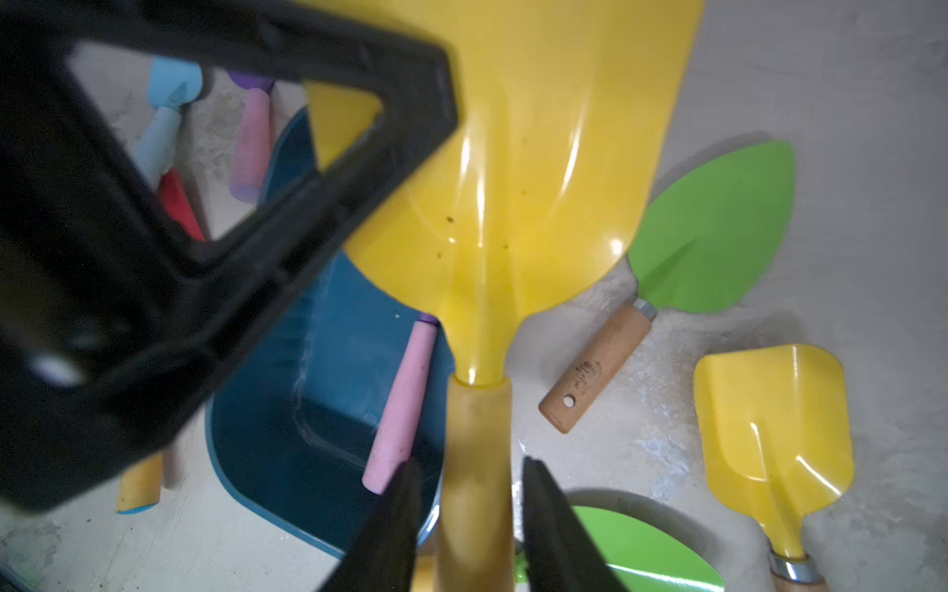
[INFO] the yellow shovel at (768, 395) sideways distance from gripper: 0.163 meters right
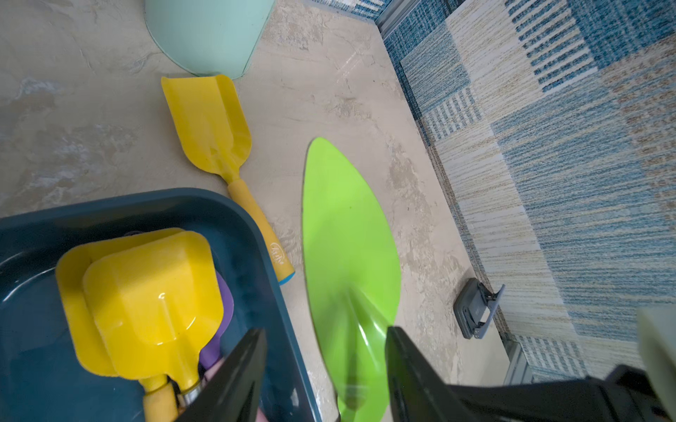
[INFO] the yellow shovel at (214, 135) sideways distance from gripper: 0.110 meters left
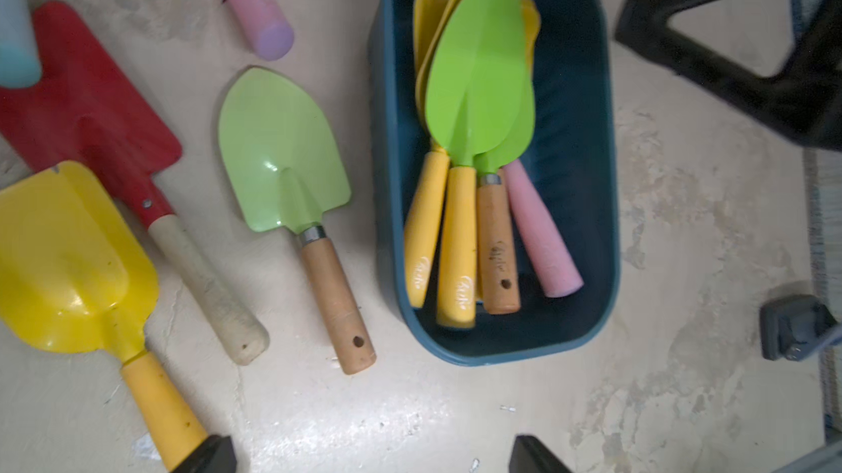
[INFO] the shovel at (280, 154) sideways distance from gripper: 0.060 meters left
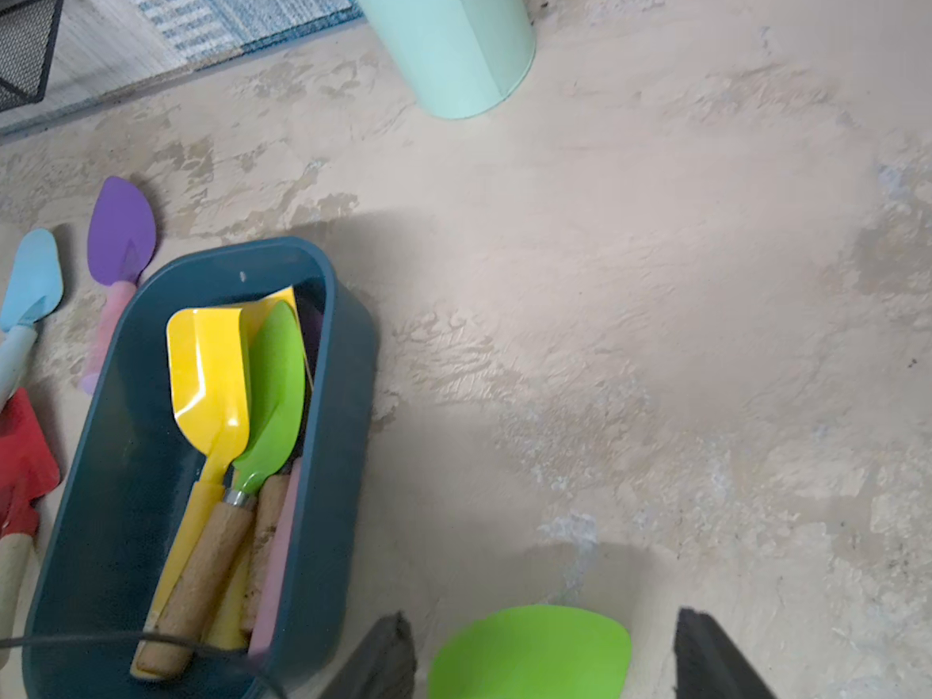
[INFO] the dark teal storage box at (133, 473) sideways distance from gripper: 0.261 meters left
